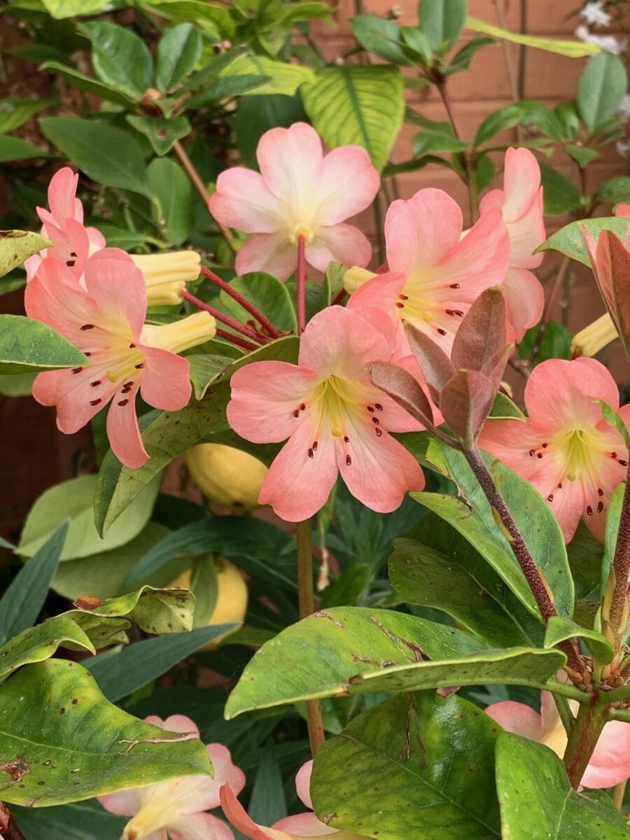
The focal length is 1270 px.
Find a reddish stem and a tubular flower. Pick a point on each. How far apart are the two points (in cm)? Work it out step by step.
Reddish stem: at (302, 285), depth: about 44.0 cm
Tubular flower: at (112, 348), depth: about 40.3 cm
Gap across the image: about 6.5 cm
Depth gap = 44.0 - 40.3 = 3.7 cm
Straight-line distance = sqrt(gap across the image^2 + depth gap^2) = sqrt(6.5^2 + 3.7^2) = 7.5 cm
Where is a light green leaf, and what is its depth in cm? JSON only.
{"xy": [376, 659], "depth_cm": 31.8}
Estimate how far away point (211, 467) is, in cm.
60.9
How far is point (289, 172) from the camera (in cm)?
45.7
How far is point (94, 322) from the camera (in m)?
0.39
